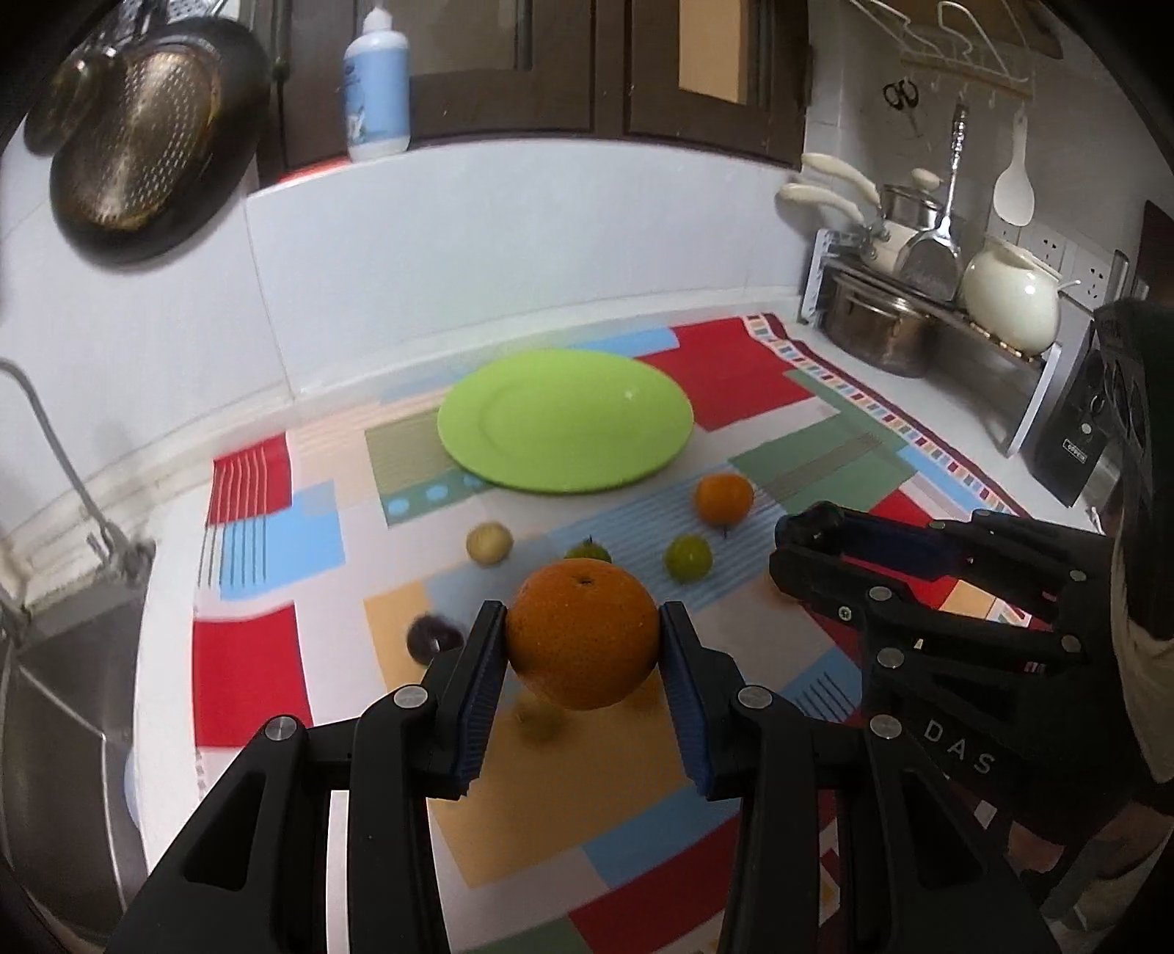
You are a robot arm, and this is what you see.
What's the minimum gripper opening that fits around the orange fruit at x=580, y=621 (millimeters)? Something like 35 mm.
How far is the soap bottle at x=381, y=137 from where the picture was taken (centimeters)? Looks like 26.6 cm.
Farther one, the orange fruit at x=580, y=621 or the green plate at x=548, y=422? The more distant is the green plate.
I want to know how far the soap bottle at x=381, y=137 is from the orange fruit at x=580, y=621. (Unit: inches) Straight line: 16.4 in.
